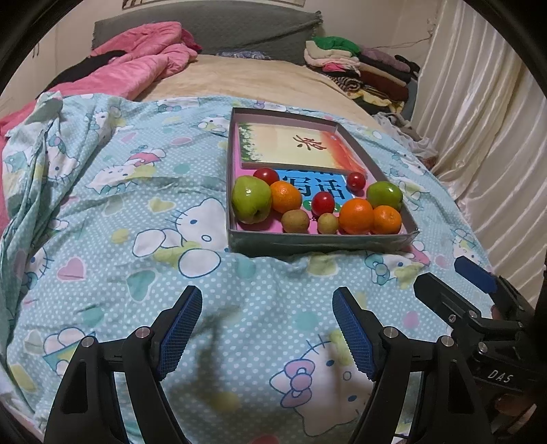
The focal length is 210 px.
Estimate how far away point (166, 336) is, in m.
0.070
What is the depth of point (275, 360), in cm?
14.1
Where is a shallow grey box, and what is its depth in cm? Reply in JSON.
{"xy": [253, 244], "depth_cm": 18.2}
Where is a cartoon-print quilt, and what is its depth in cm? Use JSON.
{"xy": [115, 187], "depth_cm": 20.4}
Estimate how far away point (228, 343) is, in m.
0.139
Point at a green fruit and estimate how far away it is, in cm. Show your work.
Location: (251, 193)
Edge pixels: (249, 224), (253, 176)
Apparent size = sqrt((253 - 249)^2 + (224 - 176)^2) = 48 px
True size ≈ 4.7 cm
Distance = focal length * true size / apparent size = 210 * 4.7 / 48 = 20.6 cm
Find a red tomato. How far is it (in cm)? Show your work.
Location: (323, 201)
Edge pixels: (311, 206), (334, 199)
Apparent size = sqrt((334 - 311)^2 + (206 - 199)^2) = 24 px
True size ≈ 2.7 cm
Distance = focal length * true size / apparent size = 210 * 2.7 / 24 = 23.6 cm
